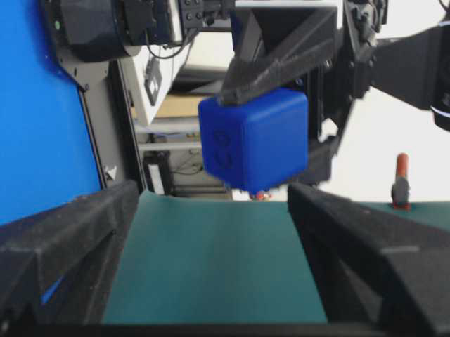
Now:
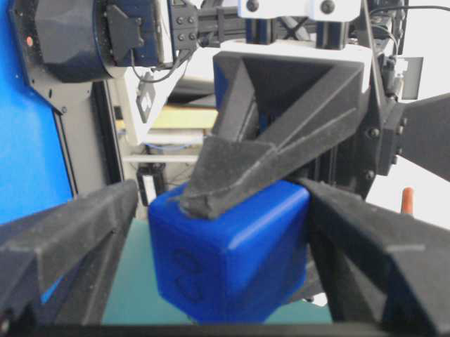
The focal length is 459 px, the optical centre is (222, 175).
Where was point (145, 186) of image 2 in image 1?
[151, 175]
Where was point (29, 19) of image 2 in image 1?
[56, 5]
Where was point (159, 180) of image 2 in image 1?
[164, 169]
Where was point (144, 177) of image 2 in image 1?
[150, 166]
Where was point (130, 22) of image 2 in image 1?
[143, 5]
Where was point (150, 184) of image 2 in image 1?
[156, 173]
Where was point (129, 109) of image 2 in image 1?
[139, 92]
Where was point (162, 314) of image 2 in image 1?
[181, 269]
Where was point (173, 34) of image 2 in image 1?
[182, 14]
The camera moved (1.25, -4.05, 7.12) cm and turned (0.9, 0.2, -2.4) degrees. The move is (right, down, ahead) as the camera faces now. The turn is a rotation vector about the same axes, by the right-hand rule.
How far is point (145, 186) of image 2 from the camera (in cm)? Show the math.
Match in image 1: (151, 175)
Lens distortion: small
Without the rotation = (151, 175) rotated by (-0.9, -0.2, 2.4) degrees = (149, 179)
Disparity in y = 179 - 186 = -7 px, too small to triangulate
Depth by eye ≈ 273.8 cm
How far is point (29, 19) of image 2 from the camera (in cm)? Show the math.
Match in image 1: (56, 5)
Lens distortion: small
Without the rotation = (56, 5) rotated by (-0.9, -0.2, 2.4) degrees = (62, 6)
Disparity in x = 62 - 29 = 33 px
Pixels from centre = 62 - 222 = -160 px
Depth = (focal length · move right - pixels from centre · move ahead) / disparity = (459 · 1.25 - (-160) · 7.12) / 33 = (573.75 - (-1139.2)) / 33 = 1712.95 / 33 = 51.9 cm
